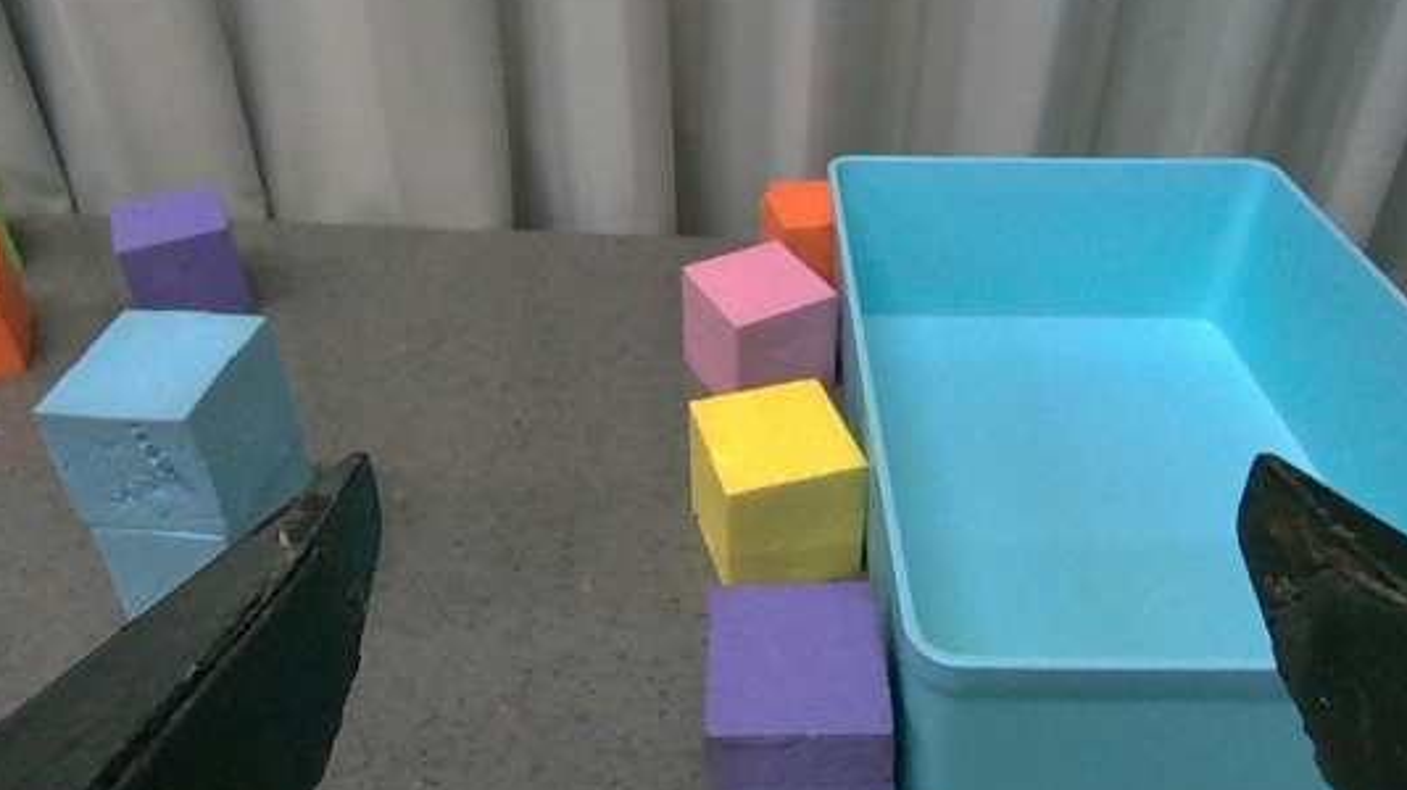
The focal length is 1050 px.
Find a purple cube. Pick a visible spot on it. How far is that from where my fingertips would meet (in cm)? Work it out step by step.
Where the fingertips would meet: pixel (785, 482), depth ≈ 10.0 cm
Purple cube: pixel (797, 667), depth ≈ 33.4 cm
Ahead = object depth - fingertip depth = 33.4 - 10.0 = 23.4 cm
Right of the fingertips ≈ 2.2 cm
Down from the fingertips ≈ 11.2 cm
Total distance = √(ahead² + right² + down²) = √(23.4² + 2.2² + 11.2²) = 26.0 cm
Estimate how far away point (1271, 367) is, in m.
0.54
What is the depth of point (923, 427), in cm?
52.0
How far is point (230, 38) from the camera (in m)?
0.67
